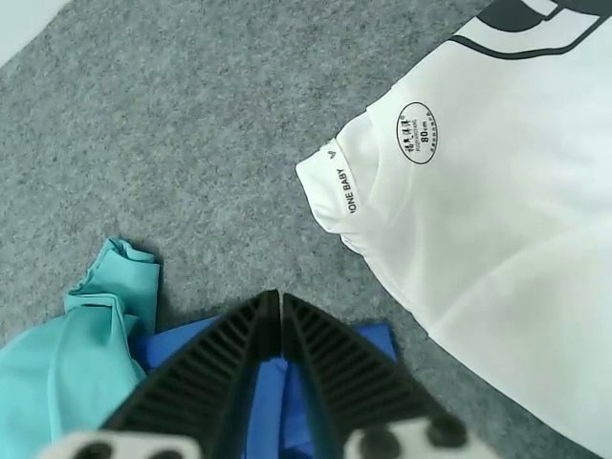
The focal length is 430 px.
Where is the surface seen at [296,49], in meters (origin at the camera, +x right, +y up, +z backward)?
(-0.005, 0.121, -0.290)

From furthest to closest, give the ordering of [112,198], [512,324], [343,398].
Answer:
[112,198] → [512,324] → [343,398]

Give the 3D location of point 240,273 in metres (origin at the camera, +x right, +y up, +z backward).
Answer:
(-0.040, -0.027, -0.272)

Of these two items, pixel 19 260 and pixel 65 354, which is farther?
pixel 19 260

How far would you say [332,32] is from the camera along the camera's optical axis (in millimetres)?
283

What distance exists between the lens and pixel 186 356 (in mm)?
101

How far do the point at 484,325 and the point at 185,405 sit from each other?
0.169 m

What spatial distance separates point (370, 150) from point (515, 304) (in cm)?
10.5

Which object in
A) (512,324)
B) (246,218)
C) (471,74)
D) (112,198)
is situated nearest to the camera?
(512,324)

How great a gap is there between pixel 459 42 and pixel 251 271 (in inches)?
7.00

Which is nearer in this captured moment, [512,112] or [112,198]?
[512,112]

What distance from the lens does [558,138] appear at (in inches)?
8.52

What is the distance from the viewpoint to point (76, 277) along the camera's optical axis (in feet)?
1.038

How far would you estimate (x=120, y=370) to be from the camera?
9.31 inches

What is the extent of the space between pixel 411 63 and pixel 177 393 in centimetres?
23.6

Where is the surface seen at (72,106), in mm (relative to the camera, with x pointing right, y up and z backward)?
(-188, 100, -351)

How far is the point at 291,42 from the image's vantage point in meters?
0.292

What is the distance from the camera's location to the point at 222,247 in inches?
11.02

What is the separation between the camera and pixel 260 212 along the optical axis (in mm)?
276

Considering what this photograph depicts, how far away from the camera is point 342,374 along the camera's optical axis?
9.5cm

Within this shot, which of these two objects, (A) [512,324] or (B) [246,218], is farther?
(B) [246,218]

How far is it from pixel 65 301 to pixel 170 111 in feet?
0.490

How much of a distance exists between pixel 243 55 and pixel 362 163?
137 mm
